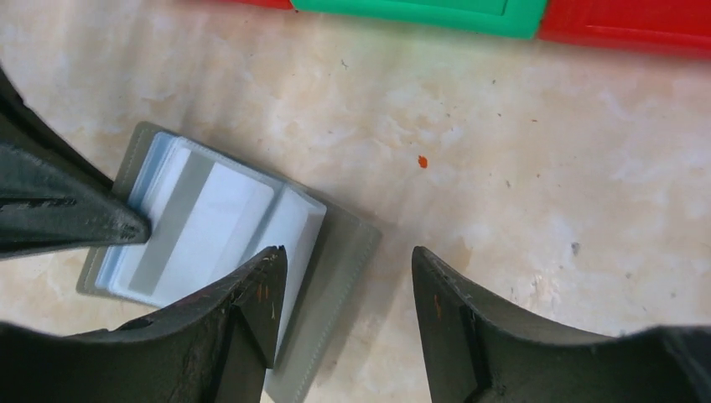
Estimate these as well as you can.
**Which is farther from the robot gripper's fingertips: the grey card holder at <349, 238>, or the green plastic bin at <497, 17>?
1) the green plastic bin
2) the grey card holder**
1) the green plastic bin

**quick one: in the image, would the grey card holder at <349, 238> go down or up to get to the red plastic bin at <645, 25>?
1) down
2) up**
2) up

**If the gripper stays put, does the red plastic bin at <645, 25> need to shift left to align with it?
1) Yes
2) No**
1) Yes

